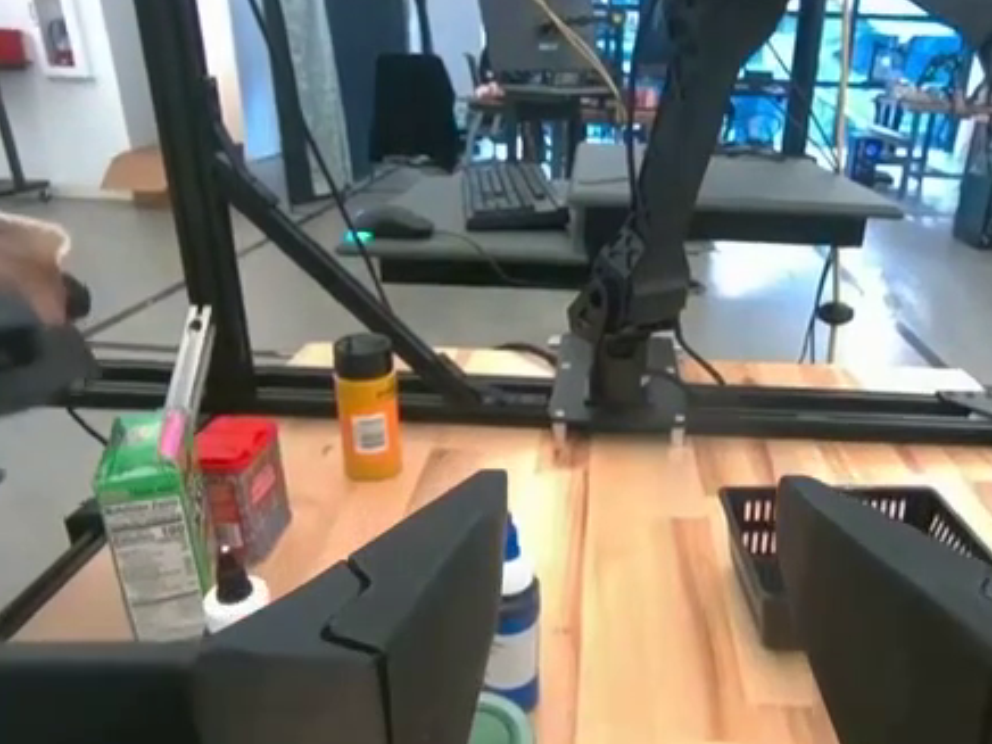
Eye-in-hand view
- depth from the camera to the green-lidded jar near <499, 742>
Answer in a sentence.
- The z-distance from the camera to the green-lidded jar near <499, 742> is 252 mm.
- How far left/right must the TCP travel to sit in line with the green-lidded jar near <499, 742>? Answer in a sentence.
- Lining my fingers up with the green-lidded jar near <499, 742> takes a sideways move of 42 mm left.
